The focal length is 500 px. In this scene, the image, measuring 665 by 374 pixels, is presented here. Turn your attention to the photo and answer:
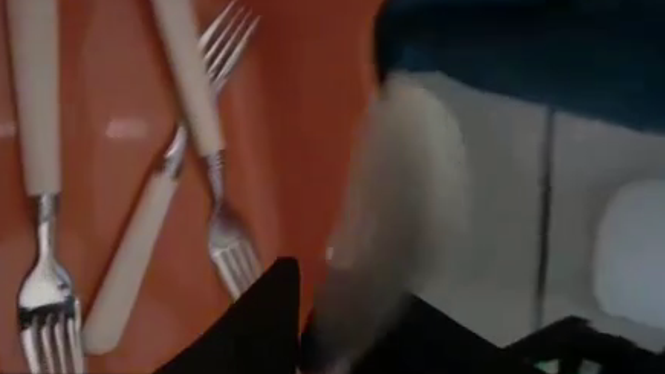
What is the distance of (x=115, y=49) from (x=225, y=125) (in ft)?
0.210

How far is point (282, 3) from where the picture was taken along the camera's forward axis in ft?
0.767

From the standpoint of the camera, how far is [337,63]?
23.1 cm

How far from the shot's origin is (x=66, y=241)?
20.4 cm

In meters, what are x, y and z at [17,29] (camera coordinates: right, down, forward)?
(-0.125, -0.063, 0.185)

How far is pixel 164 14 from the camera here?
0.722 feet

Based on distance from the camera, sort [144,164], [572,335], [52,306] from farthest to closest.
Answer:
[572,335], [144,164], [52,306]

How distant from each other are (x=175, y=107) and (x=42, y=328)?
0.116 m

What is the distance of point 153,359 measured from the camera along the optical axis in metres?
0.235

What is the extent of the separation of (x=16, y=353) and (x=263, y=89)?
0.167m

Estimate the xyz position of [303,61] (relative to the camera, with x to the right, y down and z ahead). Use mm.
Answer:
(-15, -61, 241)

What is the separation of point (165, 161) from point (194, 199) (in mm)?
25

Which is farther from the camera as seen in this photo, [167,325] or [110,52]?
[167,325]

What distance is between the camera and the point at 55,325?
201 mm

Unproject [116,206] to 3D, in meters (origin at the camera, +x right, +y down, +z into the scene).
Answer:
(-0.099, 0.009, 0.218)

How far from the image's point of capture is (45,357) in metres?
0.198

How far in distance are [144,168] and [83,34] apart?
64 mm

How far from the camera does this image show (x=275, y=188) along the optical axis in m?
0.270

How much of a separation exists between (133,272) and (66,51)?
102 mm

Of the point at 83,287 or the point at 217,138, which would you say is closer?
the point at 83,287

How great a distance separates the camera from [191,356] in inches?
2.43

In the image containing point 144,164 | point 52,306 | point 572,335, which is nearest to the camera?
point 52,306
